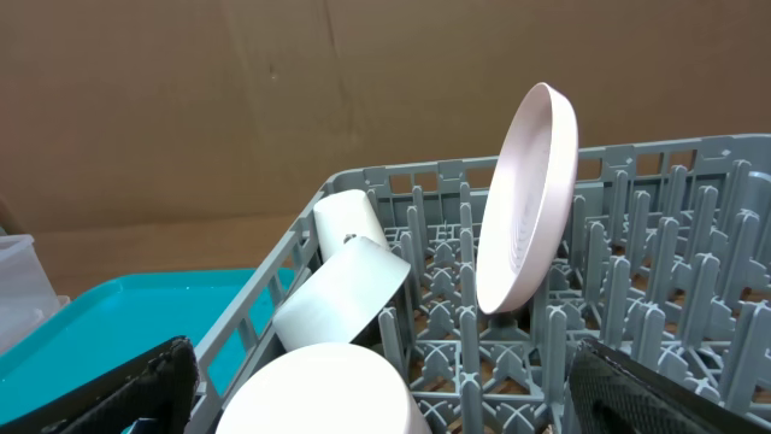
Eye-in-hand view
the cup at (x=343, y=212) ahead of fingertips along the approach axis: 28.2 centimeters.
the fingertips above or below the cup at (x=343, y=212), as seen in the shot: Below.
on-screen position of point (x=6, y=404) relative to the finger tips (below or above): Below.
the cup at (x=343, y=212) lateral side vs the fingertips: Left.
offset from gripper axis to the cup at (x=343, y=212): 4.0 centimeters to the left, 8.8 centimeters down.
